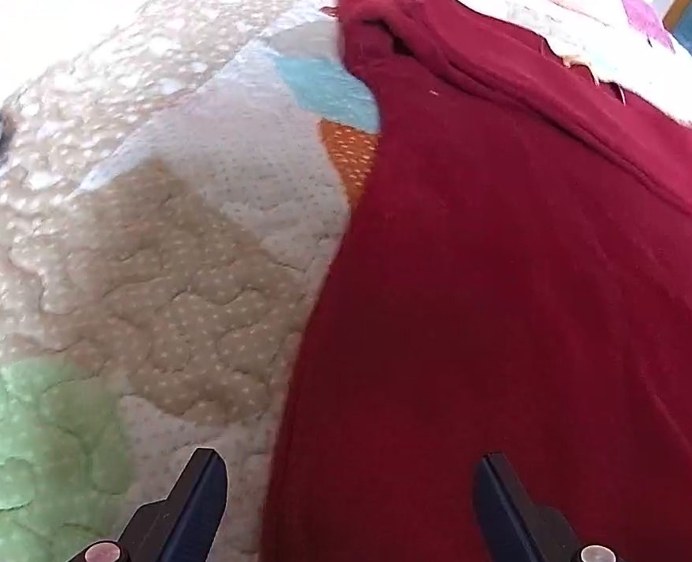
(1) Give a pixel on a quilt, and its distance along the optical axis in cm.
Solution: (101,272), 15.8 centimetres
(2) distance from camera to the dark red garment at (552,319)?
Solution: approximately 19.0 centimetres
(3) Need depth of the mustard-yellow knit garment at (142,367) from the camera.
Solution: can't see any mustard-yellow knit garment
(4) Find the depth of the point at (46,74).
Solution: approximately 22.5 centimetres
